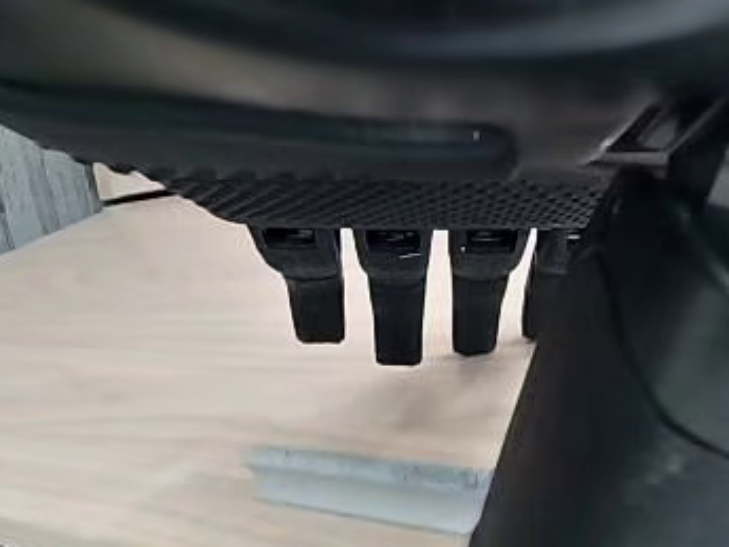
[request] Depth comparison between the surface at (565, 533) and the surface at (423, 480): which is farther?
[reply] the surface at (423, 480)
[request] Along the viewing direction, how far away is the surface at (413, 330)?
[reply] 16.9 cm
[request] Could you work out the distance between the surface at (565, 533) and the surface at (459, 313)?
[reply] 10.6 cm
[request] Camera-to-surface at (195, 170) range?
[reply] 7.2 cm
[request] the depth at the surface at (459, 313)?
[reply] 16.7 cm
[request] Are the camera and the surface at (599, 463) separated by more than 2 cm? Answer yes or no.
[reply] yes
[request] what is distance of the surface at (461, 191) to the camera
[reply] 8.7 cm
